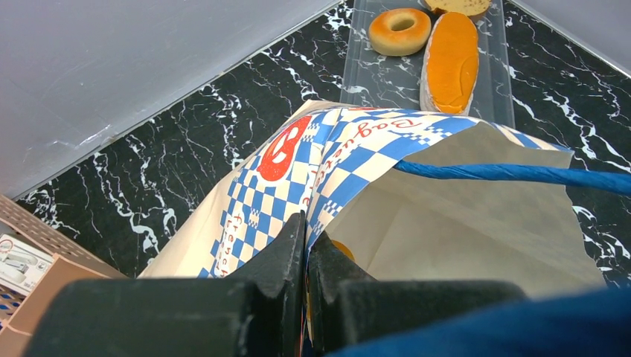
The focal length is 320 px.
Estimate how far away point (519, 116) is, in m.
0.462
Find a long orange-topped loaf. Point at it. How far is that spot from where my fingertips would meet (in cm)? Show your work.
Where the fingertips would meet: at (305, 222), depth ≈ 14.9 cm
Long orange-topped loaf: at (450, 61), depth ≈ 45.4 cm
Forward = object depth - fingertip depth = 45.4 - 14.9 = 30.5 cm
Right of the fingertips ≈ 20.2 cm
Down from the fingertips ≈ -19.0 cm
Distance = √(forward² + right² + down²) = √(30.5² + 20.2² + (-19.0)²) = 41.2 cm
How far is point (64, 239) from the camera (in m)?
0.461
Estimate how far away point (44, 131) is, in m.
0.487
